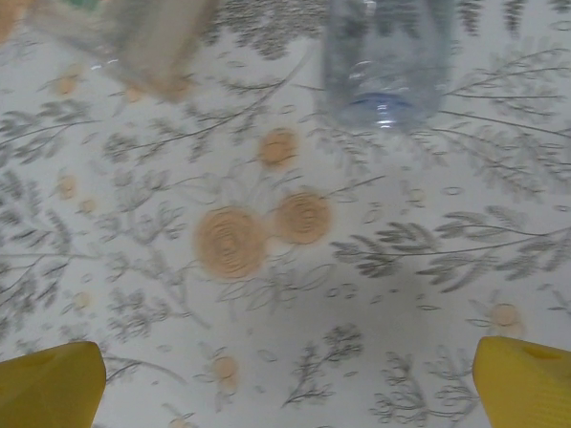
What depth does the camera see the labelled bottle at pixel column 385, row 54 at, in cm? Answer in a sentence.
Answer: From where the picture was taken, the labelled bottle at pixel column 385, row 54 is about 19 centimetres away.
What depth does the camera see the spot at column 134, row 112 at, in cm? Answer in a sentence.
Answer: From where the picture was taken, the spot at column 134, row 112 is about 21 centimetres away.
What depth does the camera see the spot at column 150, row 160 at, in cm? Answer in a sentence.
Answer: From where the picture was taken, the spot at column 150, row 160 is about 21 centimetres away.
